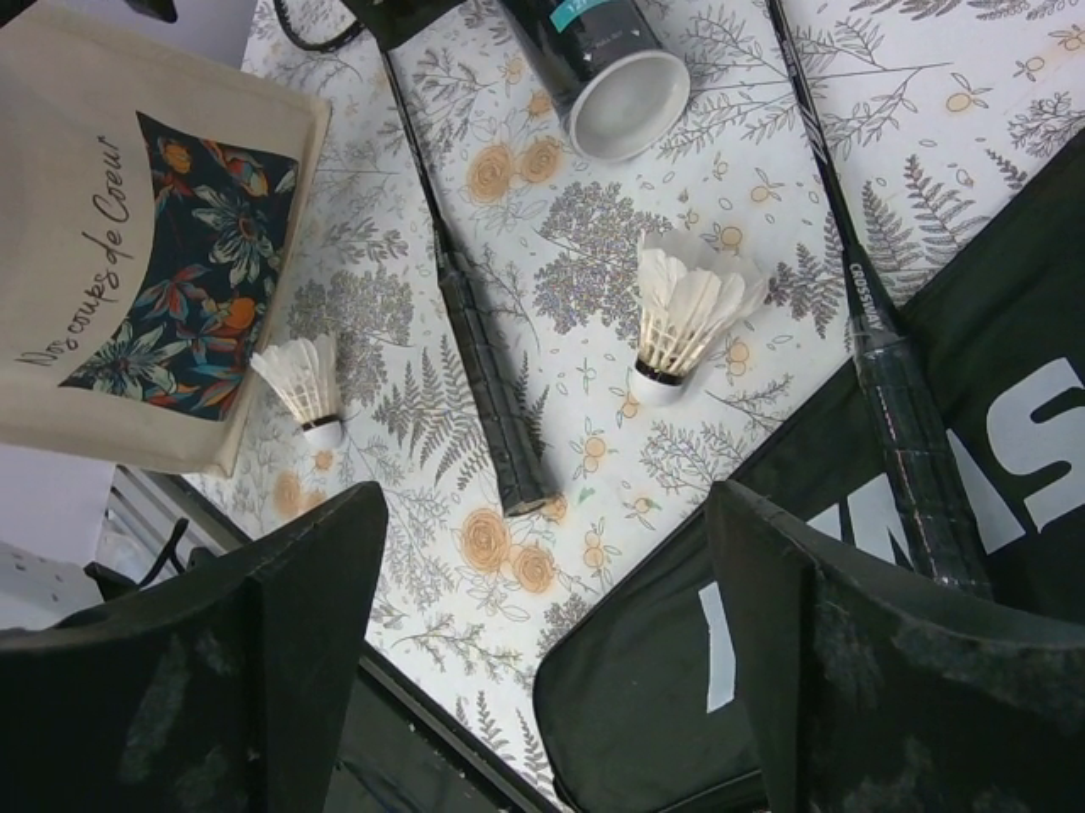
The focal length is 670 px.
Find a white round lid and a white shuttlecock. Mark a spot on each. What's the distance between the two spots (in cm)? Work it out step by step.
White round lid: pixel (634, 100), depth ≈ 34.8 cm
White shuttlecock: pixel (299, 368), depth ≈ 47.4 cm
Offset in the image plane ≈ 26.0 cm
Depth offset = 47.4 - 34.8 = 12.6 cm
Total distance = sqrt(offset in the image plane^2 + depth offset^2) = sqrt(26.0^2 + 12.6^2) = 28.9 cm
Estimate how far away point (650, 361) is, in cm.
32.4
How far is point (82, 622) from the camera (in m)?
0.08
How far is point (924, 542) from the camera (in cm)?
24.8
